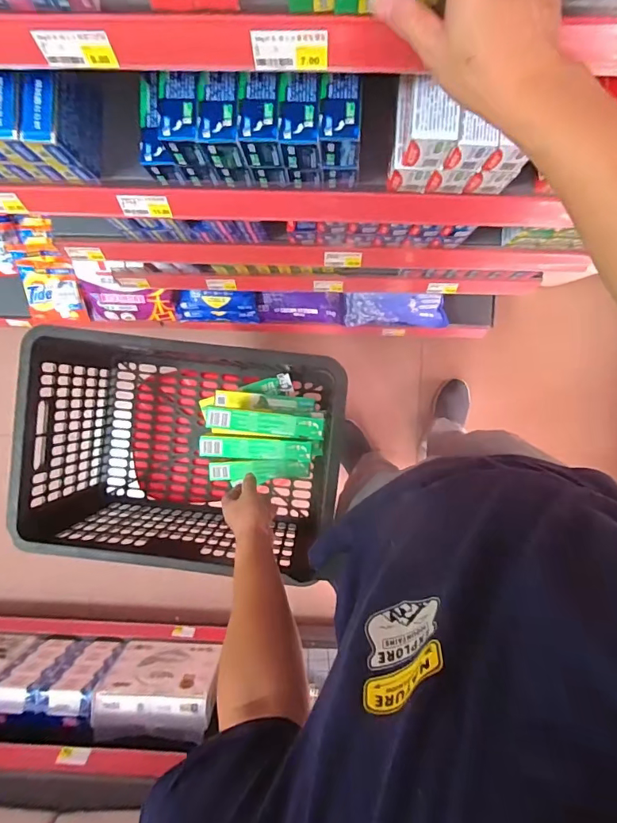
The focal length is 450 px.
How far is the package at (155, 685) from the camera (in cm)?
110.0
